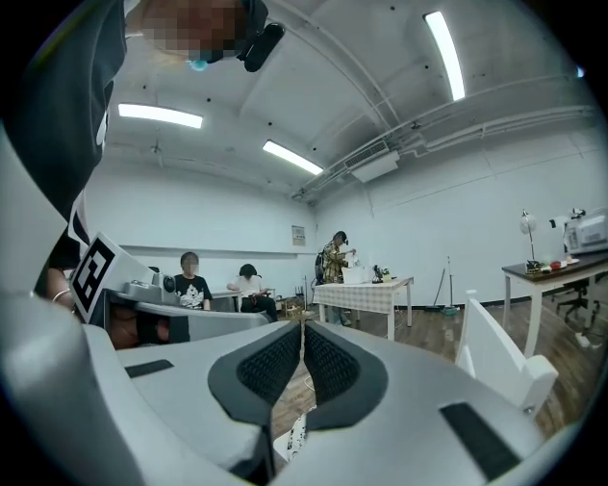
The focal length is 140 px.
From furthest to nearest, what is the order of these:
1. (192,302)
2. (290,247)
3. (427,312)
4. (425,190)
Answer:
1. (290,247)
2. (425,190)
3. (427,312)
4. (192,302)

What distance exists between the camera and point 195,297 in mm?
1299

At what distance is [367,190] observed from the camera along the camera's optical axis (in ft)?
10.761

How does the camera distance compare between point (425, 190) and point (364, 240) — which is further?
point (364, 240)

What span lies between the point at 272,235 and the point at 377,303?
2.786 metres

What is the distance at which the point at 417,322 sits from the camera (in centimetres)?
173.1

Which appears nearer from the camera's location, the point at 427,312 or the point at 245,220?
the point at 427,312

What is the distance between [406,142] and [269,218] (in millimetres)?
3372

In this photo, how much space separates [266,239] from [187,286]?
2.183 m

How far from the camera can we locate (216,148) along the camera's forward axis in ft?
7.584

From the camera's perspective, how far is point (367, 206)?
3.265 metres

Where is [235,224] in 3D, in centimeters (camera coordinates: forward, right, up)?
(291.3, -147.4, 39.7)

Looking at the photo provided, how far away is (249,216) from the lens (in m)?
3.164

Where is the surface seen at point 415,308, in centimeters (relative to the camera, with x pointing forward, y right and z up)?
(228.1, 220.0, -128.1)

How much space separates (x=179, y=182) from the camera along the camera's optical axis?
2.226 meters

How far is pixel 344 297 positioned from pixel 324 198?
3.419 meters

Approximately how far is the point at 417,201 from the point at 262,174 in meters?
3.409

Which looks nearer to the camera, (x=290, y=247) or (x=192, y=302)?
(x=192, y=302)

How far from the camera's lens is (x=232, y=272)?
273.5 cm

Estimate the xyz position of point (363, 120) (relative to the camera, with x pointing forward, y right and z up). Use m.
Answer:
(2.157, 1.115, 2.321)

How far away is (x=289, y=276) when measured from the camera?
3.613 metres

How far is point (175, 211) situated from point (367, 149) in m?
3.773

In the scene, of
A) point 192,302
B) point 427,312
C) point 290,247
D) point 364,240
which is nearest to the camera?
point 192,302
